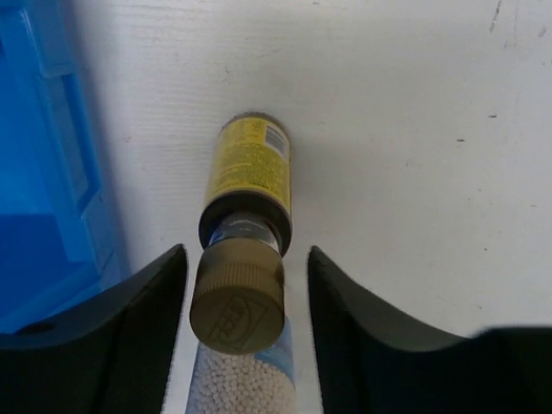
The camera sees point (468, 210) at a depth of 27.4 cm.
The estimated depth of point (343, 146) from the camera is 25.2 cm.
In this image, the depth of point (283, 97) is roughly 23.7 cm.
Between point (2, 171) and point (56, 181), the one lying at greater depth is point (2, 171).
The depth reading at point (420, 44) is 22.5 cm.
